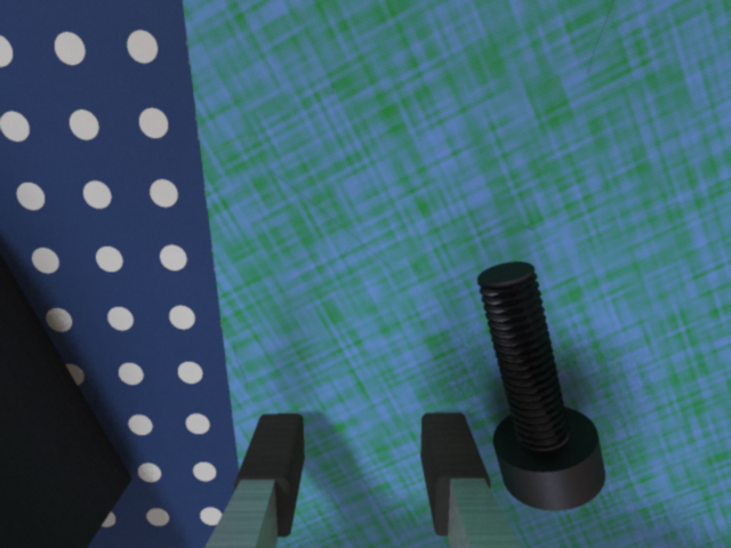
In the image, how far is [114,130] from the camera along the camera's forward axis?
0.101 metres

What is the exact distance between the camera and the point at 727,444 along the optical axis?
12.4 cm

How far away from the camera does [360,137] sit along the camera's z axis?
0.101 meters

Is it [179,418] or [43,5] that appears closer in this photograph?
[43,5]

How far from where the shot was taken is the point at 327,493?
12.8 cm

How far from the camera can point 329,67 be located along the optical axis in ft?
0.319

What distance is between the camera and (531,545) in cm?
13.4

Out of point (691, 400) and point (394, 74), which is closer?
point (394, 74)

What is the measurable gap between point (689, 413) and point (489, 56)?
100 millimetres

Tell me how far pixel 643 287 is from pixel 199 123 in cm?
10.5

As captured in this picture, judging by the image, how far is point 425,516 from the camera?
131 millimetres

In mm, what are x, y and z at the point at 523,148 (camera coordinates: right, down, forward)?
(33, -26, 102)

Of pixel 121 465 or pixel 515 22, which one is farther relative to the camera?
pixel 121 465

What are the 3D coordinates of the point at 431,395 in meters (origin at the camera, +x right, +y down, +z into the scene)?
(0.016, 0.030, 0.120)

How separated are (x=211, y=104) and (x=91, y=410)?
80 mm

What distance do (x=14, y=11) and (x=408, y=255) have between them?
0.092 metres

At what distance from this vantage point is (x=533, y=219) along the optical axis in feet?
0.349
